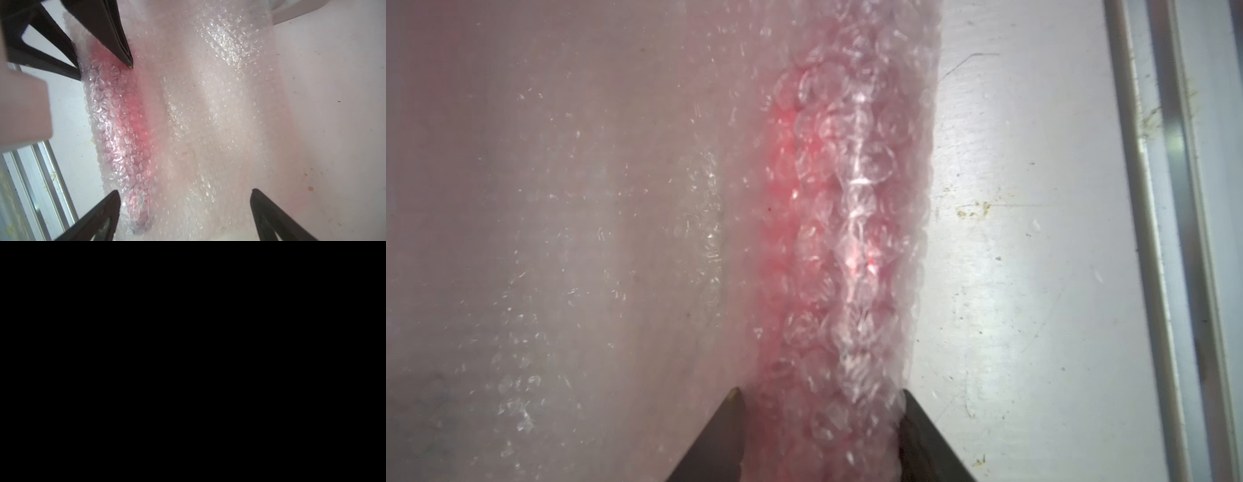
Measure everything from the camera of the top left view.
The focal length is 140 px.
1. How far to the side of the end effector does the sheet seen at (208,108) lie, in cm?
right: 2.9 cm
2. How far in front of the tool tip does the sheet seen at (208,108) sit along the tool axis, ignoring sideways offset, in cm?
12.0 cm
